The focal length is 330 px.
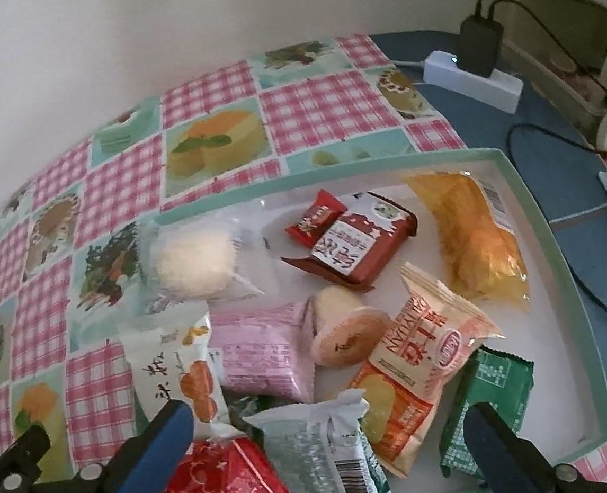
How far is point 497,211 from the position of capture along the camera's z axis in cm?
17.6

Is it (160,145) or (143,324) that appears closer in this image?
(143,324)

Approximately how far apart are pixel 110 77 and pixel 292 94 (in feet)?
0.92

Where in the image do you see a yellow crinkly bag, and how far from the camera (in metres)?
(479,241), 0.165 metres

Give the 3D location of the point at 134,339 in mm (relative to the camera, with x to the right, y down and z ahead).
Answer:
(-99, 49, 165)

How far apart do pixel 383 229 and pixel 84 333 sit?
0.26 meters

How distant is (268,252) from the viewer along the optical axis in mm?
235

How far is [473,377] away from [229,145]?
0.961ft

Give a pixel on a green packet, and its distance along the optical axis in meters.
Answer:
[502,377], 0.139 meters

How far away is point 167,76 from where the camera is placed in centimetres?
40.1

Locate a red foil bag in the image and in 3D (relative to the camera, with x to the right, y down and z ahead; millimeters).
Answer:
[224,490], at (-34, 94, 100)

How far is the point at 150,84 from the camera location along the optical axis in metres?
0.40

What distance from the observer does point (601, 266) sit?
0.599ft

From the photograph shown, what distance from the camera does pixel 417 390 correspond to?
13.4 centimetres

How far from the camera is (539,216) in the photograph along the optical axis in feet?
0.61

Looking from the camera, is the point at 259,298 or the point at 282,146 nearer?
the point at 259,298

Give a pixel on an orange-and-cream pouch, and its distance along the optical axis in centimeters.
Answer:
(420, 357), 13.8 centimeters

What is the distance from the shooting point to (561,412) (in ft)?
0.44

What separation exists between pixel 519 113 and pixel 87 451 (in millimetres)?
533

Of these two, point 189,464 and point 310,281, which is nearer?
point 189,464

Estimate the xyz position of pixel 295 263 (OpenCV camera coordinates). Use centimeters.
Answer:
(-0.5, 1.1, 20.8)

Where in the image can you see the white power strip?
(472, 80)
